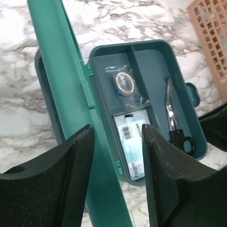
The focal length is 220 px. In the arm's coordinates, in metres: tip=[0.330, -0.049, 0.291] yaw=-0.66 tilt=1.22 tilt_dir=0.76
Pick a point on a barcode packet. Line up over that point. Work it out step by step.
Barcode packet: pixel (132, 143)
Where the gripper would land: (62, 156)
Offset right in the picture ≈ 0.088 m
Offset up in the picture ≈ 0.014 m
Picture right, in the arm's axes = (cos(yaw), sin(yaw)) = (cos(-0.66), sin(-0.66)) = (0.790, -0.613)
Picture up, in the arm's axes = (-sin(yaw), cos(yaw)) = (0.613, 0.790)
Move = offset right * picture right + offset up * picture up = 0.088 * (0.790, -0.613) + 0.014 * (0.613, 0.790) = (0.078, -0.043) m
Target = tip + move = (0.330, -0.049) + (0.078, -0.043) = (0.408, -0.092) m
Length of the move = sqrt(0.078^2 + (-0.043)^2) = 0.089 m
Lined up before the move (within 0.02 m)? 0.089 >= 0.02, so no
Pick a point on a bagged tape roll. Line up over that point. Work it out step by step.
Bagged tape roll: pixel (125, 81)
Where the gripper would land: (62, 156)
Offset right in the picture ≈ 0.073 m
Offset up in the picture ≈ 0.110 m
Picture right, in the arm's axes = (cos(yaw), sin(yaw)) = (cos(-0.66), sin(-0.66)) = (0.790, -0.613)
Picture up, in the arm's axes = (-sin(yaw), cos(yaw)) = (0.613, 0.790)
Move = offset right * picture right + offset up * picture up = 0.073 * (0.790, -0.613) + 0.110 * (0.613, 0.790) = (0.125, 0.042) m
Target = tip + move = (0.330, -0.049) + (0.125, 0.042) = (0.455, -0.007) m
Length of the move = sqrt(0.125^2 + 0.042^2) = 0.132 m
Lined up before the move (within 0.02 m)? 0.132 >= 0.02, so no
